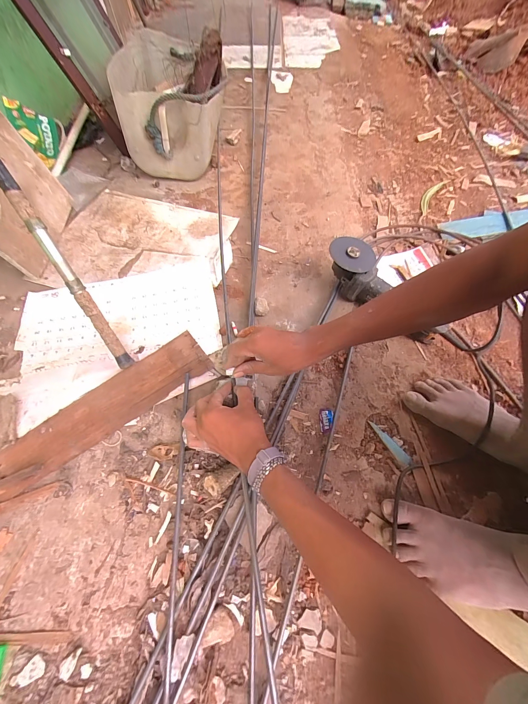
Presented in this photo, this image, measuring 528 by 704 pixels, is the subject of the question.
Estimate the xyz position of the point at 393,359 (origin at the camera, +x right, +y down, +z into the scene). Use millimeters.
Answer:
(267, 16, 565)

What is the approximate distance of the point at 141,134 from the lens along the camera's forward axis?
715 mm

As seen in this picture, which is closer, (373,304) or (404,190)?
(373,304)

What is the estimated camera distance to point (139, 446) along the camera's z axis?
48.1 cm

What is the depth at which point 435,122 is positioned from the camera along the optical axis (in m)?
1.16

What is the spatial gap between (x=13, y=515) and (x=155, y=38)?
116.7 centimetres

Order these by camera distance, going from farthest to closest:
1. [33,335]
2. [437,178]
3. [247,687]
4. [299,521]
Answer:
[437,178]
[33,335]
[247,687]
[299,521]

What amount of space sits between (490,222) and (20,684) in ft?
4.13

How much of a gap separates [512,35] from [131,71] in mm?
2064

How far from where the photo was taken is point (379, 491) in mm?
456

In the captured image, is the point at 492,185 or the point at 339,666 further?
the point at 492,185

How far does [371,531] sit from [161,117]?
3.280 ft

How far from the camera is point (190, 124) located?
27.76 inches

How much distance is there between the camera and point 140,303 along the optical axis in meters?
0.62

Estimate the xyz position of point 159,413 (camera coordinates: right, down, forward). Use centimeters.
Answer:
(-19.5, 11.4, 51.3)

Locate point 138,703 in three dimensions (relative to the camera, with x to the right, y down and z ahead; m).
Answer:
(-0.151, 0.424, 0.331)

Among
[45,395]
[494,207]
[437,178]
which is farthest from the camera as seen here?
[437,178]

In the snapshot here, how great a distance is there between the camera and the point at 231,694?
1.107ft

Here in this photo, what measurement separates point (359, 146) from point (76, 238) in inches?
40.11

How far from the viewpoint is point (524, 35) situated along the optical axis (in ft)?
4.75

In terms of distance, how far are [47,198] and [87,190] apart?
0.437 ft

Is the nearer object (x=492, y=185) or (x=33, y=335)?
(x=33, y=335)

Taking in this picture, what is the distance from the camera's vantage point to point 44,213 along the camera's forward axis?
68.7cm
